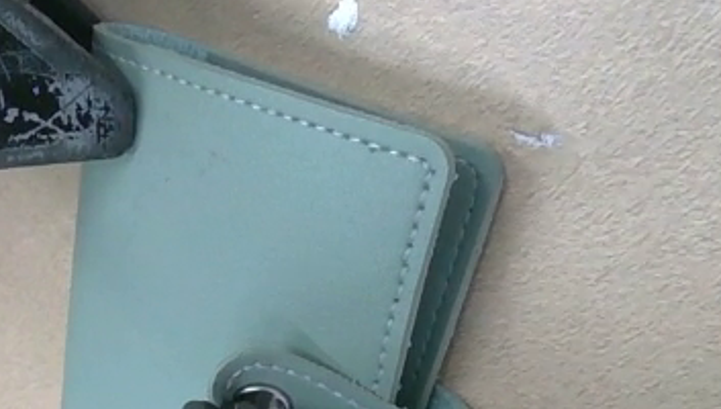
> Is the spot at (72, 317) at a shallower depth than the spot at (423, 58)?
No
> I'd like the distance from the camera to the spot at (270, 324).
About 0.148 metres
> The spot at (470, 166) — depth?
About 0.139 metres
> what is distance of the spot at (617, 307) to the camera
About 0.135 metres
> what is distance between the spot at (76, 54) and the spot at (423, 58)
About 0.055 metres
